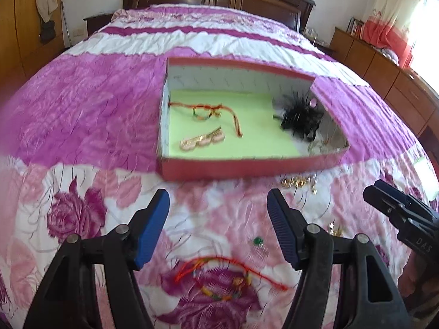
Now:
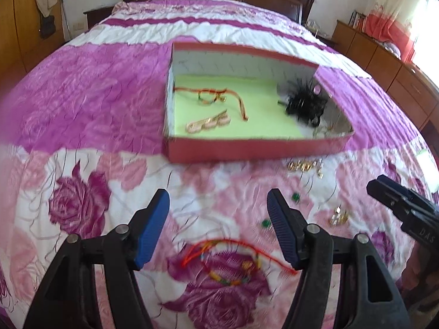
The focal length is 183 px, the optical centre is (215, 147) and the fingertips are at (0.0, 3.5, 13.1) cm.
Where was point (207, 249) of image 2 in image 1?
[199, 266]
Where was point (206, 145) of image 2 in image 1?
[199, 164]
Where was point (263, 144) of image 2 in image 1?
[256, 163]
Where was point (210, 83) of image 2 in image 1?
[205, 98]
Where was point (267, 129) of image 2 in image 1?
[262, 145]
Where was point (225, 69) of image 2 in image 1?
[221, 84]
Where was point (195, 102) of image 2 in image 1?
[189, 118]
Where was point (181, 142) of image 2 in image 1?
[174, 162]
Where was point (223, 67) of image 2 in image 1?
[218, 82]
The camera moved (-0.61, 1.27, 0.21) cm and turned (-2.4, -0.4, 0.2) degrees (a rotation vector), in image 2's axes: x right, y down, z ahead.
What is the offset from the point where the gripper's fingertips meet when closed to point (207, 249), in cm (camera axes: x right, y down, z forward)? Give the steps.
Match in image 1: (199, 266)
Lens distortion: too large to triangulate
Depth by eye: about 14.6 cm
Right of the camera: about -0.8 cm
Down from the camera: about 9.1 cm
From the fingertips = (right, down, depth) - fingertips = (-0.8, 9.1, 14.6) - (0.0, 3.5, 13.1) = (-0.8, 5.6, 1.5) cm
Would closing now pinch that exact spot? no
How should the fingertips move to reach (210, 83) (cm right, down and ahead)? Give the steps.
Match in image 1: (205, 98)
Lens distortion: small
With the camera's turn undone = (205, 98) rotated by (2.4, 0.4, -0.2) degrees = (206, 90)
Shift in y = 90 - 83 = 7 px, too small to triangulate
Depth by eye: about 29.6 cm
Right of the camera: about -0.9 cm
Down from the camera: about -11.0 cm
From the fingertips = (right, down, depth) - fingertips = (-0.9, -11.0, 29.6) - (0.0, 3.5, 13.1) = (-0.9, -14.5, 16.5) cm
Would closing now pinch that exact spot? no
